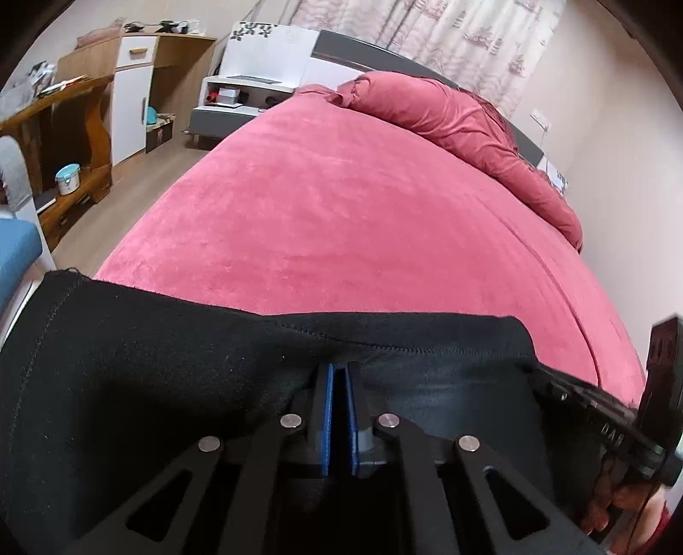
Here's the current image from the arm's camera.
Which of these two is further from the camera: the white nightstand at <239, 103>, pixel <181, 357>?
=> white nightstand at <239, 103>
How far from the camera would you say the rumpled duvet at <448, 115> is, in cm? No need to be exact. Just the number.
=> 82
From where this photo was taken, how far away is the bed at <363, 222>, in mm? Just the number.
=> 232
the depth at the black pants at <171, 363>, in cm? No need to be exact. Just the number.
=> 9
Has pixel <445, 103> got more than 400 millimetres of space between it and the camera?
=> Yes
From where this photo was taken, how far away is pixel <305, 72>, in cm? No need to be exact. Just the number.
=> 120
